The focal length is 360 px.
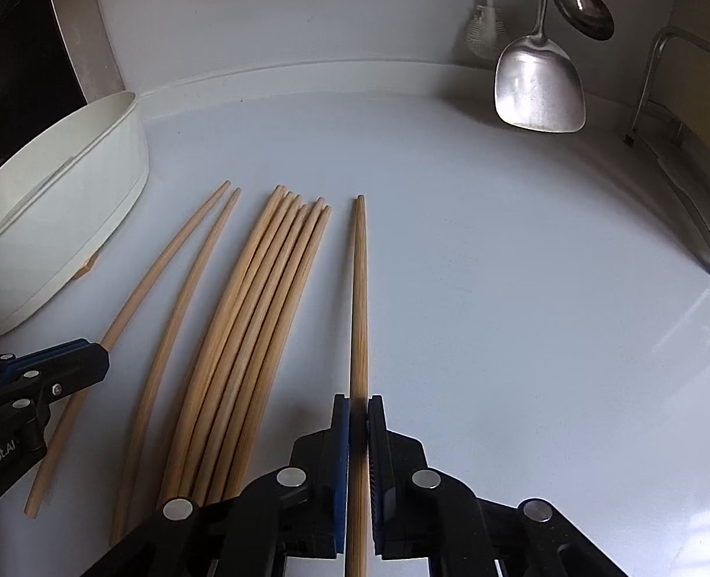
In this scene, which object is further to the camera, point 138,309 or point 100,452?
point 138,309

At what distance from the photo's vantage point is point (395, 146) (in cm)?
27.5

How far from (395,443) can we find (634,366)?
14.4 cm

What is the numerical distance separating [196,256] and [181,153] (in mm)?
170

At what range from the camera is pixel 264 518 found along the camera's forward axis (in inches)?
2.30

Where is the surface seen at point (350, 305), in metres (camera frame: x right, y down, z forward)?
(-0.002, 0.008, 0.175)

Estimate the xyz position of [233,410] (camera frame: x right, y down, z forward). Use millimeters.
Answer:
(-52, 51, 139)

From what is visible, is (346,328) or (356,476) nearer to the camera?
(356,476)

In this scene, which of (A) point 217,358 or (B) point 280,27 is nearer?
(A) point 217,358

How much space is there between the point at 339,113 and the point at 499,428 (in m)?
0.314

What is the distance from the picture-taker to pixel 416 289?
17.9 centimetres

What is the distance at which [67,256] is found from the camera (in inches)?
7.34

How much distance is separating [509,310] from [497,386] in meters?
0.043

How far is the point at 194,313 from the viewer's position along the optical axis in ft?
0.585

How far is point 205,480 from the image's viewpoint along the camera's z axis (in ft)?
0.390

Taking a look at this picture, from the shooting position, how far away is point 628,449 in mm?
115

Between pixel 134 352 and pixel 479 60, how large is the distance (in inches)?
16.26

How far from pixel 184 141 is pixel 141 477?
0.330m

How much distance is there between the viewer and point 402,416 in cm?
13.7

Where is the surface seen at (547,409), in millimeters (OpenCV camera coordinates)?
(84, 51, 133)

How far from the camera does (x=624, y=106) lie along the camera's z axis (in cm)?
28.9

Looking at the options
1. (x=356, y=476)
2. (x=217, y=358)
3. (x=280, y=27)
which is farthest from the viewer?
(x=280, y=27)

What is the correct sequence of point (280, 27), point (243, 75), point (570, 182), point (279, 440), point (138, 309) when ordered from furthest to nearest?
1. point (243, 75)
2. point (280, 27)
3. point (570, 182)
4. point (138, 309)
5. point (279, 440)
